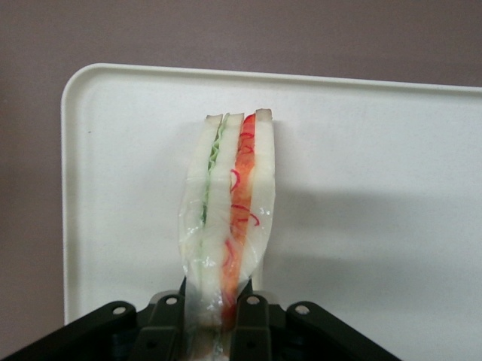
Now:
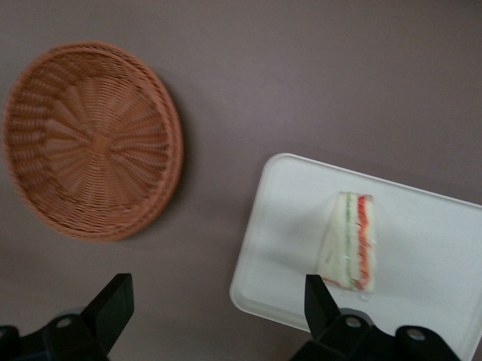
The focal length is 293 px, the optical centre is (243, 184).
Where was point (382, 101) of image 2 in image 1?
out of view
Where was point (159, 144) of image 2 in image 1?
out of view
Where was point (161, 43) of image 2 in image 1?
out of view
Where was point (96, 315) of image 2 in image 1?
on the gripper
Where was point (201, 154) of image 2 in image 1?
out of view
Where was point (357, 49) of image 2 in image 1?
out of view
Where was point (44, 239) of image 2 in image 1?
out of view
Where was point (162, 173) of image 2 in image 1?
out of view
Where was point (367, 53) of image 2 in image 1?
out of view
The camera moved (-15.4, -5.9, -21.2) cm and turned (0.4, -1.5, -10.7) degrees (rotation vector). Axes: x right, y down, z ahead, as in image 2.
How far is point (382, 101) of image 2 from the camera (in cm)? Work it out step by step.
Same point in image 1: out of view, so can't triangulate
Depth ≈ 42.0 cm
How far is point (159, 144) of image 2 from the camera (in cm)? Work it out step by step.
Same point in image 1: out of view, so can't triangulate
Depth ≈ 45.6 cm
